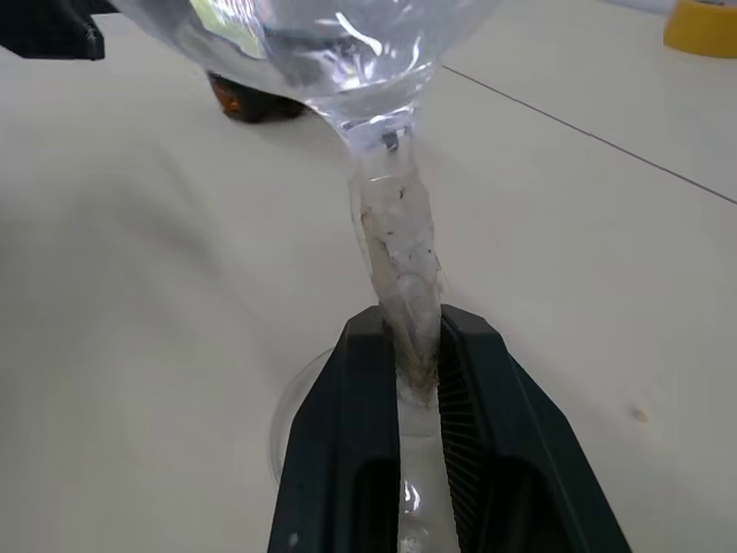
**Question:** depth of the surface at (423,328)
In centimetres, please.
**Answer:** 8.2 centimetres

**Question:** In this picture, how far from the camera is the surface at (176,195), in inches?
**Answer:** 8.1 inches

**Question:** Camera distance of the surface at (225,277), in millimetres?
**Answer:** 163 millimetres

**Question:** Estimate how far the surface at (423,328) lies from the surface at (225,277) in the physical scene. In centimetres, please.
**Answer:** 10.1 centimetres

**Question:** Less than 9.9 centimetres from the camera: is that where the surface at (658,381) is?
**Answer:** no

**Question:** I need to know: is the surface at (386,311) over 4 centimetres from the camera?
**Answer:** yes

